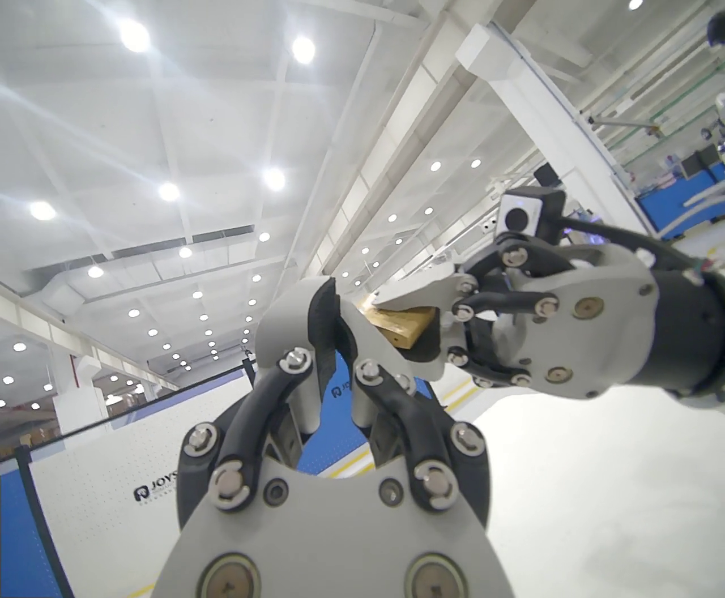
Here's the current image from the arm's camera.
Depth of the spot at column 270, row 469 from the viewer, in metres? about 0.071 metres
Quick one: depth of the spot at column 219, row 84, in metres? about 2.629 metres
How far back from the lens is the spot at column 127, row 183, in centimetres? about 314.1 centimetres
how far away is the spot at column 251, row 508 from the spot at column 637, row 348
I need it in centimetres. about 17.6 centimetres
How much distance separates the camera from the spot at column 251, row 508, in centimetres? about 6.1 centimetres
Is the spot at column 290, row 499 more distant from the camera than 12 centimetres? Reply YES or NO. NO
